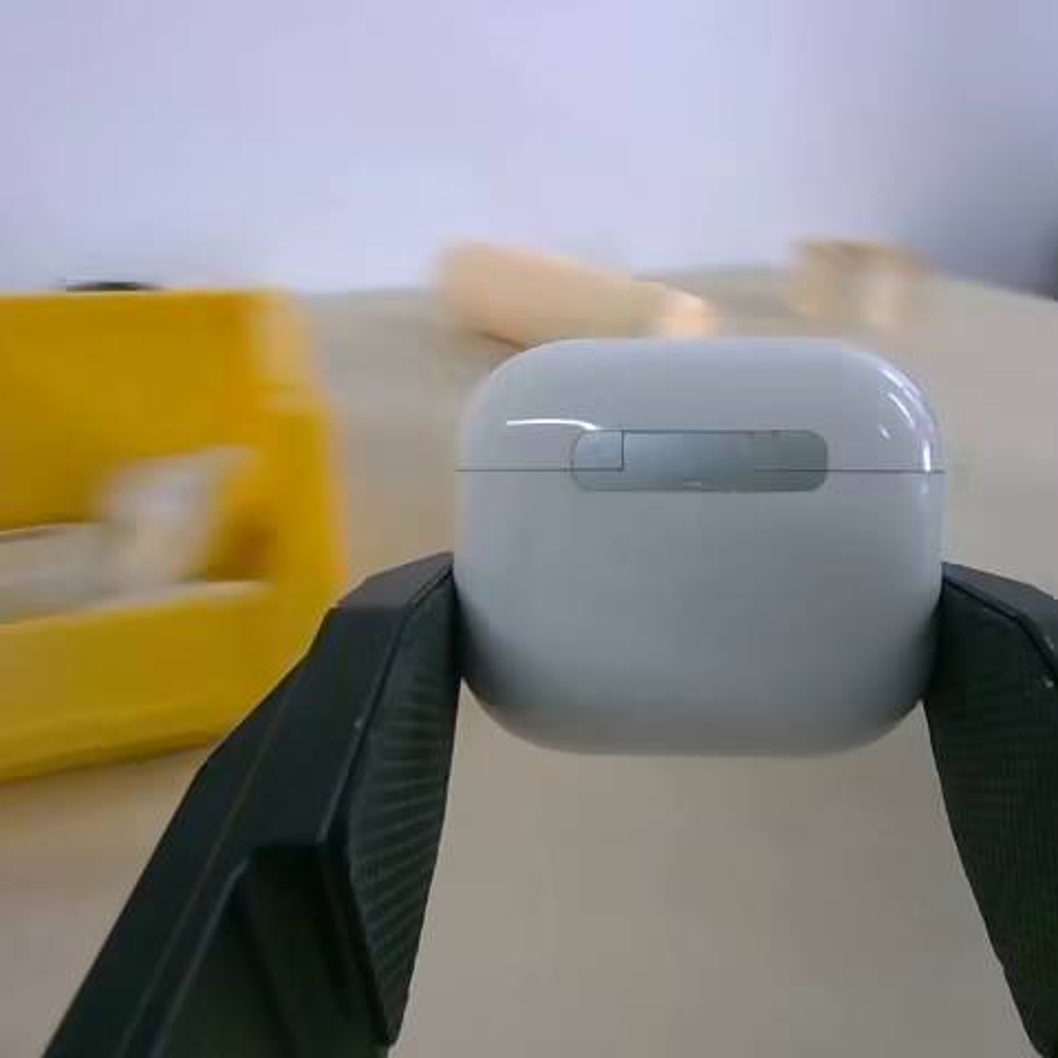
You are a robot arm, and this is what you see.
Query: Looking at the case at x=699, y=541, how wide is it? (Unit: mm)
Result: 51 mm
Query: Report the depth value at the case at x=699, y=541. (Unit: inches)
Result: 3.5 in
